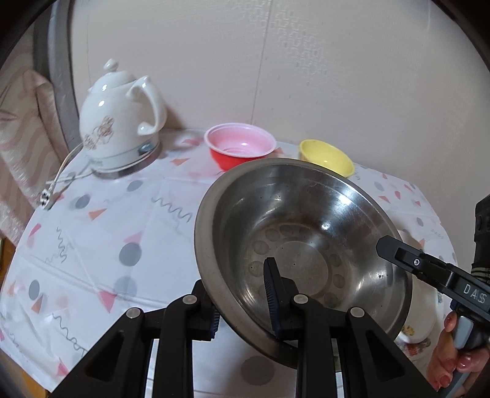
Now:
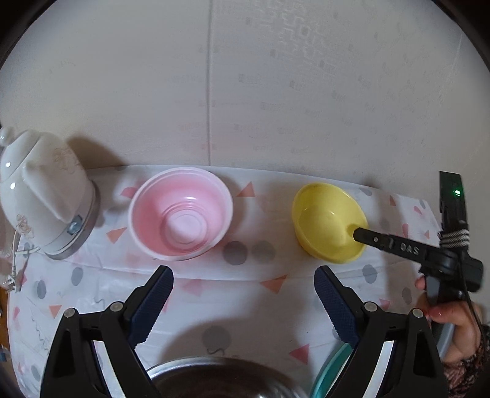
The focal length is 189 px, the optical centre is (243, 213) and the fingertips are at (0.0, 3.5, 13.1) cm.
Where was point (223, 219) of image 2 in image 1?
[267, 150]
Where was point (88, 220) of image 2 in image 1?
[152, 153]
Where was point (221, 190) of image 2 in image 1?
[268, 137]
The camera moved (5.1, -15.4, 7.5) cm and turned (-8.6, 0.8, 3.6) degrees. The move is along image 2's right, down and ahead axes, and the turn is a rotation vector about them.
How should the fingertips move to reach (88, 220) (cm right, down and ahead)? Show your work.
Match in image 1: (152, 153)
Lens distortion: too large to triangulate
Depth ≈ 20.1 cm
Right of the camera ≈ -22.3 cm
Down from the camera ≈ 1.0 cm
Offset = (right, down, depth) - fingertips = (-22.3, 1.0, 20.1) - (0.0, 3.5, 13.1) = (-22.3, -2.5, 7.0) cm
Would the fingertips close on that exact spot? no
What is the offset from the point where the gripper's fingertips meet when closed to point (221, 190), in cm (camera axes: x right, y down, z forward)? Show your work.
Match in image 1: (268, 137)
Lens distortion: too large to triangulate
Depth ≈ 20.5 cm
Right of the camera = (x - centre x) · depth / focal length = (221 - 243) · 20.5 / 189 = -2.4 cm
Down from the camera = (y - centre y) · depth / focal length = (190 - 213) · 20.5 / 189 = -2.5 cm
Offset = (right, down, depth) - fingertips = (-2.4, -2.5, 20.5) - (0.0, 3.5, 13.1) = (-2.4, -6.0, 7.4) cm
Would the fingertips close on that exact spot? no
